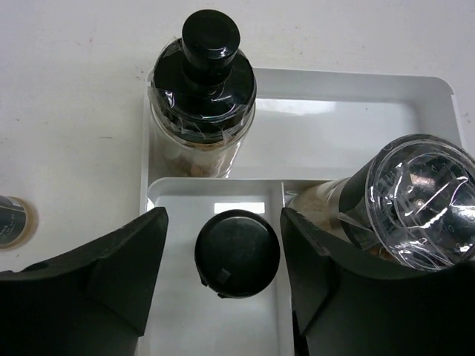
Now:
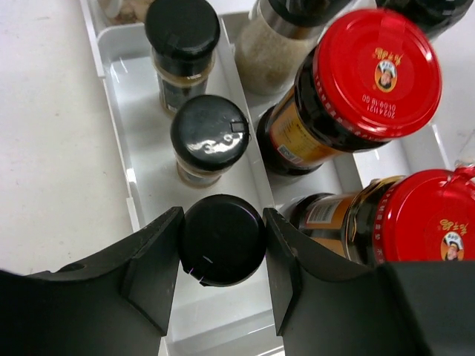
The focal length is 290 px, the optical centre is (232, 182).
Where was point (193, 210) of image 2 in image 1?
moved
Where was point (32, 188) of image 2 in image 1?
hidden
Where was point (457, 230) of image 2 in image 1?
out of view
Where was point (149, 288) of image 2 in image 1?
on the gripper
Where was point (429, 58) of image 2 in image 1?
out of view
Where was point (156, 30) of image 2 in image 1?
[210, 259]
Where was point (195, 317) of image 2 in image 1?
out of view
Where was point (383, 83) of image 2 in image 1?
out of view
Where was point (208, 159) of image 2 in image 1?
moved
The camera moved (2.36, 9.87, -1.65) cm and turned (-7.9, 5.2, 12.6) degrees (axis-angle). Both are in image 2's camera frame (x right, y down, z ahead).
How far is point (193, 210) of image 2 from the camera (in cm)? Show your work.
Same point in image 1: it moved, so can't triangulate
Depth ≈ 13.0 cm
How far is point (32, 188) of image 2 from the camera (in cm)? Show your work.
Same point in image 1: hidden, so can't triangulate
Depth ≈ 23.0 cm
